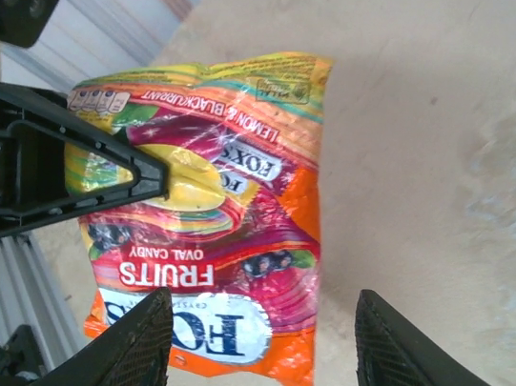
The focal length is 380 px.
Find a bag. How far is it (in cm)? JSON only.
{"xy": [231, 241], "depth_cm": 16.4}
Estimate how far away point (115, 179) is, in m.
0.168
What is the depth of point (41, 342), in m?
0.436
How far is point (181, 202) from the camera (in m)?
0.165
